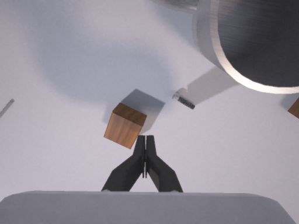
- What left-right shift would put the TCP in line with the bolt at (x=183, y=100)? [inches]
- right by 1.6 inches
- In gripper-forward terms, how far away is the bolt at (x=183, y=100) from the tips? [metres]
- 0.032 metres
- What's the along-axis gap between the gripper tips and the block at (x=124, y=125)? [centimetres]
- 2.6 centimetres
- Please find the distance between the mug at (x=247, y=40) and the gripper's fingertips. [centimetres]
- 13.3 centimetres
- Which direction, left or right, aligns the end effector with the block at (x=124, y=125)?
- left
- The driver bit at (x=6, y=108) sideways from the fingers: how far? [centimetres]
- left by 22.6 centimetres
